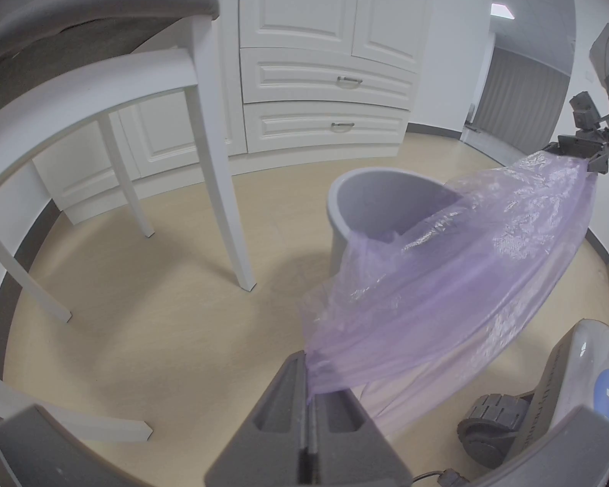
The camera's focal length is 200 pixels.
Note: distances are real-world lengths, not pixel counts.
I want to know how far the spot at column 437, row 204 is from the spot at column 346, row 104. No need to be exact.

They're about 66 centimeters apart.

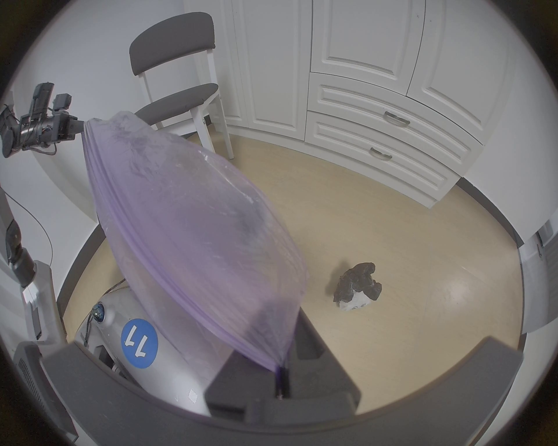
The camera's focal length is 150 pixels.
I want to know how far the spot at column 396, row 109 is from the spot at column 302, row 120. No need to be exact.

They're about 45 centimeters apart.

